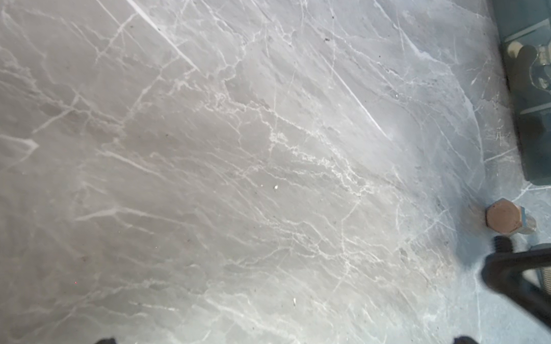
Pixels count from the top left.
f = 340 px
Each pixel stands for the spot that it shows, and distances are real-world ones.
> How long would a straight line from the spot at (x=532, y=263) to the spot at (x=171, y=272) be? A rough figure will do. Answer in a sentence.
From the spot at (x=532, y=263) to the spot at (x=171, y=272) it is 20 cm.
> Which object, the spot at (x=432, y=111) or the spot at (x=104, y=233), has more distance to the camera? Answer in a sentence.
Comparing how far the spot at (x=432, y=111) and the spot at (x=104, y=233) are from the camera, the farther is the spot at (x=432, y=111).
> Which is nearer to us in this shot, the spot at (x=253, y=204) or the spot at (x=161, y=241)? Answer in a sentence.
Looking at the spot at (x=253, y=204) and the spot at (x=161, y=241), the camera sits closer to the spot at (x=161, y=241).
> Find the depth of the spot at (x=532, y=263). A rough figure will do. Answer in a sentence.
The z-distance from the camera to the spot at (x=532, y=263) is 19 cm.
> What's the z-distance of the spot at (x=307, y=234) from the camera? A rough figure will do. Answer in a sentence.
The depth of the spot at (x=307, y=234) is 18 cm.
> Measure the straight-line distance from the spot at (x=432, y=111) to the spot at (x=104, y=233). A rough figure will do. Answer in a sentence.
distance from the spot at (x=432, y=111) to the spot at (x=104, y=233) is roughly 22 cm
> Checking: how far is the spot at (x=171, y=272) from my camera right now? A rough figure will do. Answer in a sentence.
The spot at (x=171, y=272) lies at roughly 14 cm from the camera.
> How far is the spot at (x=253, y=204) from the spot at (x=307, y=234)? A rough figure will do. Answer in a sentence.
The straight-line distance between the spot at (x=253, y=204) and the spot at (x=307, y=234) is 3 cm.
